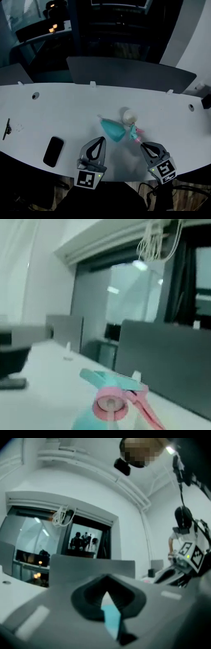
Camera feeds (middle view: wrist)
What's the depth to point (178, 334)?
From the viewpoint of this photo, point (178, 334) is 16 in away.
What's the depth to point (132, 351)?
From the viewpoint of this photo, point (132, 351) is 22 in away.
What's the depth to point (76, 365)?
From the viewpoint of this photo, point (76, 365) is 27 in away.
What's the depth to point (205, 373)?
From the viewpoint of this photo, point (205, 373) is 13 in away.
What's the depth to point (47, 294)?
From the viewpoint of this photo, point (47, 294) is 70 in away.
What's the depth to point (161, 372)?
From the viewpoint of this photo, point (161, 372) is 17 in away.
